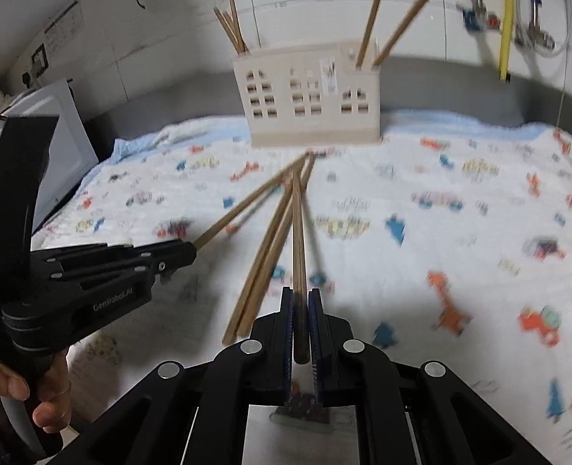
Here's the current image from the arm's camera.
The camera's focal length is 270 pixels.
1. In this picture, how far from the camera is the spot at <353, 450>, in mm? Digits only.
101
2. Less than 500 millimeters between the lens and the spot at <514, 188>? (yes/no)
yes
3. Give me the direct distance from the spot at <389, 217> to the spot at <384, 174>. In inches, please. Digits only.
2.9
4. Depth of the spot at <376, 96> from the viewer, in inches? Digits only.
11.5
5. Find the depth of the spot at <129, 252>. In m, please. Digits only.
0.164
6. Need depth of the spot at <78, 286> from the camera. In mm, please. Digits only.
93
